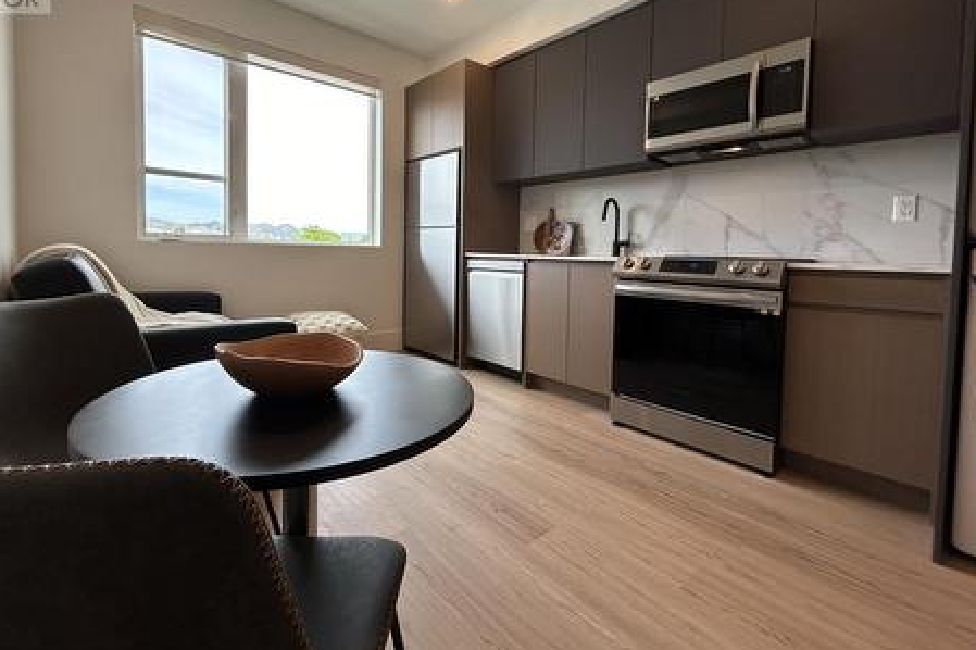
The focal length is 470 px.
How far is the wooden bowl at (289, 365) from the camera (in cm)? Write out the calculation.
Endpoints: (214, 356), (363, 356)
Real span ≈ 26.4 cm
Span in the image = 363 - 214 = 149 px
Depth = focal length × real span / span in the image = 470 × 26.4 / 149 = 83.3 cm
